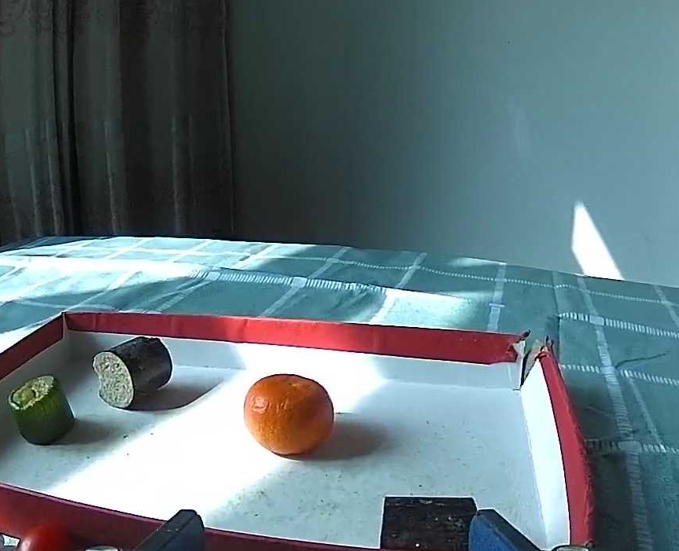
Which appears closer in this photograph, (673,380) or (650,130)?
(673,380)

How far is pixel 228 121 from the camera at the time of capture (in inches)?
56.01

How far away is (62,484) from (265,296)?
0.956 ft

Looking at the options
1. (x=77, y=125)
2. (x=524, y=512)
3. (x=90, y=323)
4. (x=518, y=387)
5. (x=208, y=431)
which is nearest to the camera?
(x=524, y=512)

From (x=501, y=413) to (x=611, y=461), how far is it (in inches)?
2.76

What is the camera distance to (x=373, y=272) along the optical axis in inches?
23.49

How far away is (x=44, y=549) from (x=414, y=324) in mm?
330

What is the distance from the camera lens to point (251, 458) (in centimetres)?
27.3

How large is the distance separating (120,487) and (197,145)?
125.1 cm

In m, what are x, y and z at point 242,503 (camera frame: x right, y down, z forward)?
(-0.043, 0.098, 0.240)

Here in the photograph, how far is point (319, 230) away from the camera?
1.368 meters

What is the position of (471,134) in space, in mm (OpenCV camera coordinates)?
(258, -287, 1128)

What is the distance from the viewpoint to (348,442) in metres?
0.287

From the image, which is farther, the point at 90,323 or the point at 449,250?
the point at 449,250

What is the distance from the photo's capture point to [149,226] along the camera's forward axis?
4.321 feet

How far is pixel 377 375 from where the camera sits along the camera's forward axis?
1.150ft

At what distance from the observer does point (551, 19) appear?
99.0cm

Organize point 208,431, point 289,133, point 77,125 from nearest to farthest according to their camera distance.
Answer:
point 208,431
point 77,125
point 289,133

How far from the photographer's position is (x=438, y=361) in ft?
1.135

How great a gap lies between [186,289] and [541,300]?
13.02 inches

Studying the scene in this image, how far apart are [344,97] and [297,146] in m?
0.168

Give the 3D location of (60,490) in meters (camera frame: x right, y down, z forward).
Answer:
(-0.132, 0.096, 0.241)

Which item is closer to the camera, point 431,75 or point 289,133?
point 431,75
